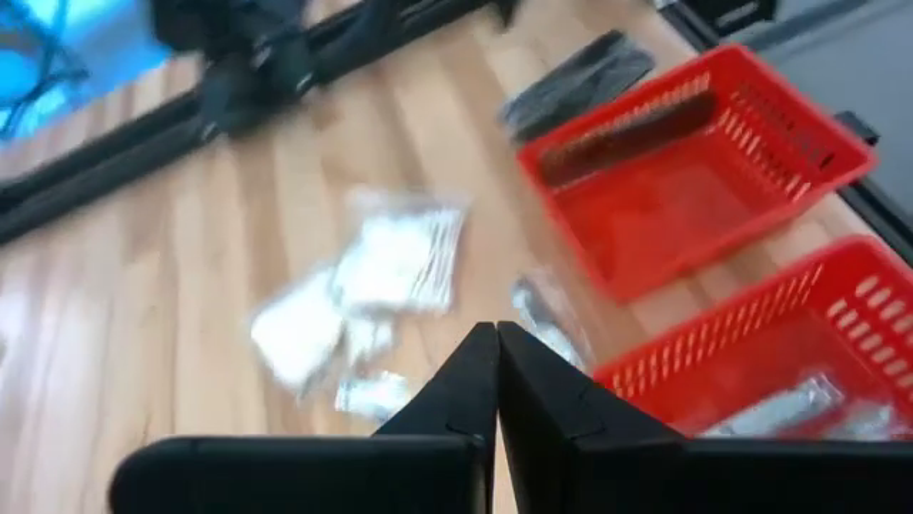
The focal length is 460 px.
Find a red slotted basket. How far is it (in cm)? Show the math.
Location: (666, 209)
Edge pixels: (656, 79), (740, 243)
Size in pixels = √((740 − 656)² + (243 − 79)²) = 184 px
Physical size ≈ 11.2 cm
Distance from the camera = focal length × physical size / size in pixels = 460 × 11.2 / 184 = 28.0 cm
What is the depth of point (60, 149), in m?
0.549
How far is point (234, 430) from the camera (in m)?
0.326
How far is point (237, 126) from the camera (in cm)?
46.1
